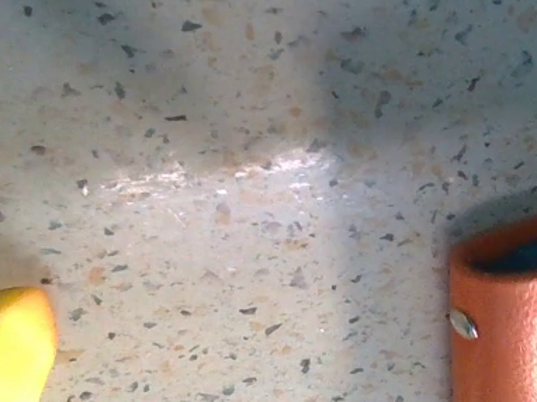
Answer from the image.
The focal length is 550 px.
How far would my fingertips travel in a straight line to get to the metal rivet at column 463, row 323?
My estimate: 0.037 m.
